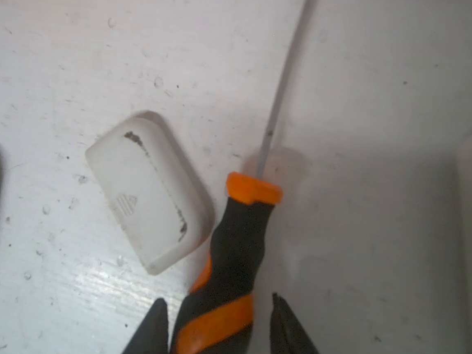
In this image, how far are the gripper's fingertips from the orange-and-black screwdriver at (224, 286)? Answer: ~0.013m.
